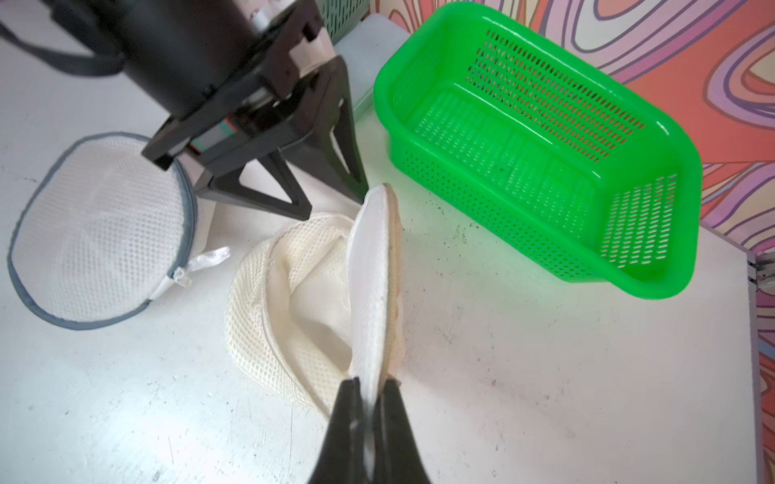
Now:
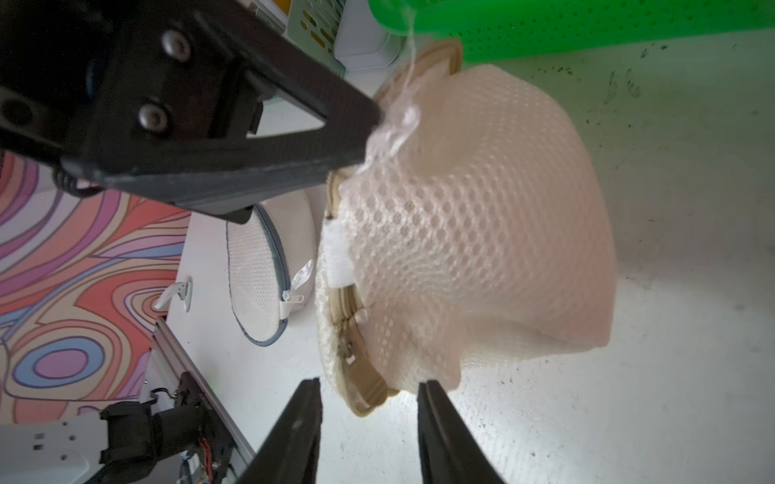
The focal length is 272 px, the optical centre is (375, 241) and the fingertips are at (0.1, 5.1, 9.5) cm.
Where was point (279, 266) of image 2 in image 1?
[188, 238]
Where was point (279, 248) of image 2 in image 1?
[194, 219]
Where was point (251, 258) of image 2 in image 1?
[141, 211]
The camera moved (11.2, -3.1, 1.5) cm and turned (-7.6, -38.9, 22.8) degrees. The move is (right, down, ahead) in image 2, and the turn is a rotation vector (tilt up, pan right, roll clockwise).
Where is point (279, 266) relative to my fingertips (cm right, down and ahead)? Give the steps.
Match in image 1: (188, 238)
Lens distortion: small
Without the rotation = (188, 238) rotated by (7.6, 38.9, -22.8) degrees = (396, 232)
Shift in x = 396 − 279 = 117 px
Pixels from centre = 396 − 375 = 21 px
Depth = (focal length × move right − pixels from centre × move ahead) ÷ shift = (272 × 11.2 − 21 × 1.5) ÷ 117 = (3046.4 − 31.5) ÷ 117 = 3014.9 ÷ 117 = 25.8 cm
Right of the camera ≈ -9.1 cm
Down from the camera ≈ 2.2 cm
Offset = (right, down, depth) − fingertips = (-9.1, 2.2, 25.8) − (0.1, 5.1, 9.5) = (-9.2, -2.9, 16.3) cm
Between the fingers? no
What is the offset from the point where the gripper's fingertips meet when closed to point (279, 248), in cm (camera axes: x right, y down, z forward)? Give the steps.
Match in image 1: (194, 219)
Lens distortion: small
Without the rotation = (194, 219) rotated by (7.6, 38.9, -22.8) degrees = (394, 216)
Shift in x = 394 − 279 = 115 px
Pixels from centre = 394 − 375 = 19 px
Depth = (focal length × move right − pixels from centre × move ahead) ÷ shift = (272 × 11.2 − 19 × 1.5) ÷ 115 = (3046.4 − 28.5) ÷ 115 = 3017.9 ÷ 115 = 26.2 cm
Right of the camera = (x − centre x) × depth ÷ focal length = (279 − 375) × 26.2 ÷ 272 = -9.2 cm
Down from the camera = (y − centre y) × depth ÷ focal length = (248 − 241) × 26.2 ÷ 272 = 0.7 cm
Offset = (right, down, depth) − fingertips = (-9.2, 0.7, 26.2) − (0.1, 5.1, 9.5) = (-9.3, -4.4, 16.7) cm
Between the fingers? no
